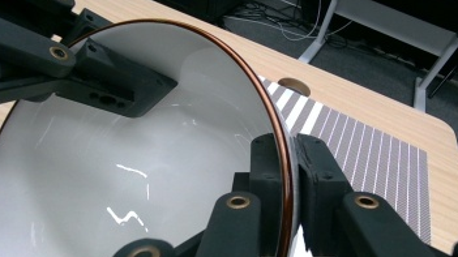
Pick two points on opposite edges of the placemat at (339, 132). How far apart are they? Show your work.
Physical size ≈ 24.5 cm
Opposite edges: (273, 82), (429, 200)
Apparent size = √((429 - 273)² + (200 - 82)²) = 196 px
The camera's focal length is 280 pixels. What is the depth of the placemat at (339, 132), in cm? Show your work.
Depth = focal length × physical size / apparent size = 280 × 24.5 / 196 = 35.0 cm
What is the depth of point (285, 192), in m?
0.070
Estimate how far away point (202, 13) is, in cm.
169.8
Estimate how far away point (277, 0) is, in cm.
223.5
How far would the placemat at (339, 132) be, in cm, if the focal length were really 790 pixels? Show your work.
Depth = focal length × physical size / apparent size = 790 × 24.5 / 196 = 98.8 cm
